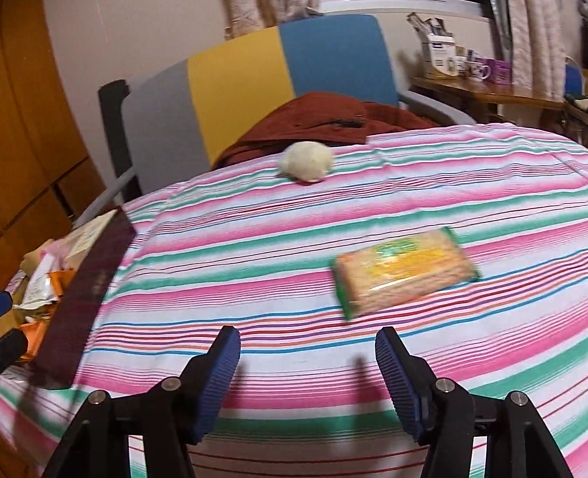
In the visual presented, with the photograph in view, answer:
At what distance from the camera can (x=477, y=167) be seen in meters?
0.296

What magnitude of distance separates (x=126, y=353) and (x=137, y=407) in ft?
0.529

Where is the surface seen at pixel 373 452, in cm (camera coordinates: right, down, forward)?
(3.8, 10.4, 9.7)

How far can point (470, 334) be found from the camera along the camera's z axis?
133 millimetres

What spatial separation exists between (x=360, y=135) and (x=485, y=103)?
605mm

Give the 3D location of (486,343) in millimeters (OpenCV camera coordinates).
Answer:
(117, 62, 124)

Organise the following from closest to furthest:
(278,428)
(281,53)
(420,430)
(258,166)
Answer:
(420,430)
(278,428)
(258,166)
(281,53)

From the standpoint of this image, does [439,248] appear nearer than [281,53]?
Yes

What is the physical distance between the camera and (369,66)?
0.819m

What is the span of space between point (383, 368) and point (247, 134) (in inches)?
20.89

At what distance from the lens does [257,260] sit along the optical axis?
247 millimetres

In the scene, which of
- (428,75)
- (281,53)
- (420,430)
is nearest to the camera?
(420,430)

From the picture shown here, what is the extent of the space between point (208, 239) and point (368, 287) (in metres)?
0.200

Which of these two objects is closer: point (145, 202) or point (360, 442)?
point (360, 442)

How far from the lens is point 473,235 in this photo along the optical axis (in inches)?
7.97

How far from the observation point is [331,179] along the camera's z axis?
0.349 metres

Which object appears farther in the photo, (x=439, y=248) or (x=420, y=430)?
(x=439, y=248)

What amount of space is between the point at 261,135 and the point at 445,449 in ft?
1.734

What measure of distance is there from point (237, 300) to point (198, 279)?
0.188 feet

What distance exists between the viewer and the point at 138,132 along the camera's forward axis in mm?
975

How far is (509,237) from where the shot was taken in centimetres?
18.7

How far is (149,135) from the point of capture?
97.6 centimetres

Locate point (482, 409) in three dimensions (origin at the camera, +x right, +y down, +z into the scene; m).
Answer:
(0.058, 0.052, 0.055)
